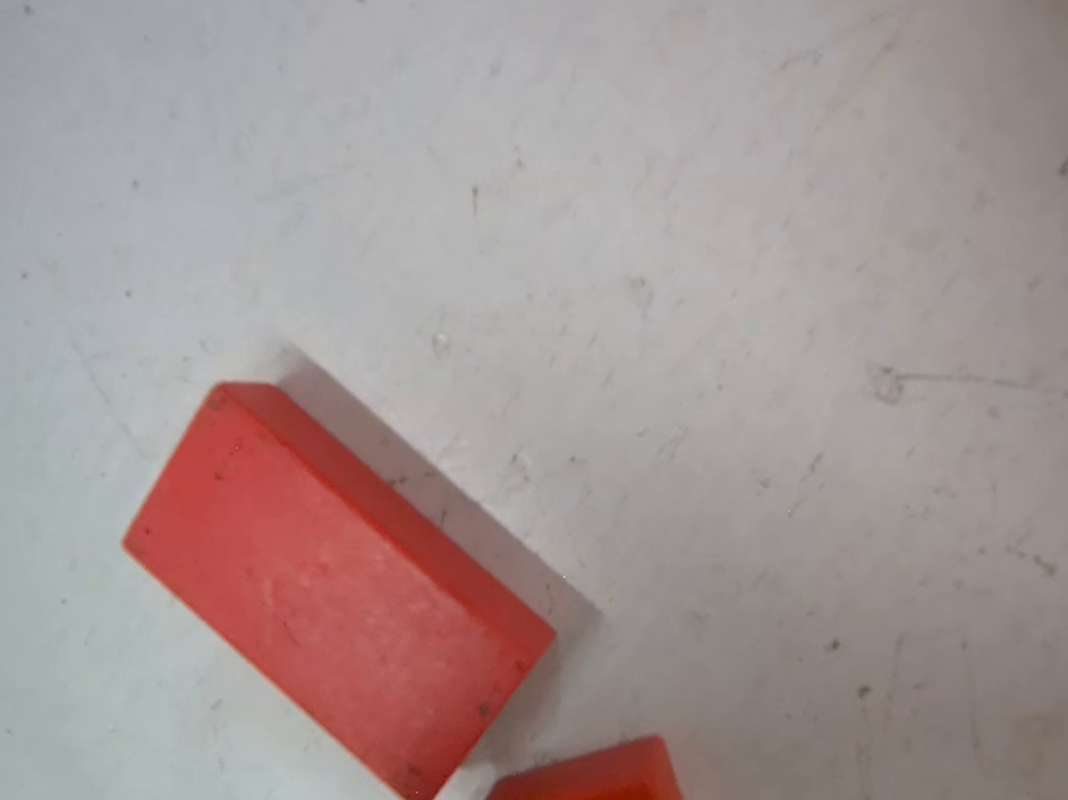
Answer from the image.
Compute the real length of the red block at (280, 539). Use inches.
about 2.3 inches
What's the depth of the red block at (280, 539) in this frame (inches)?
about 4.4 inches
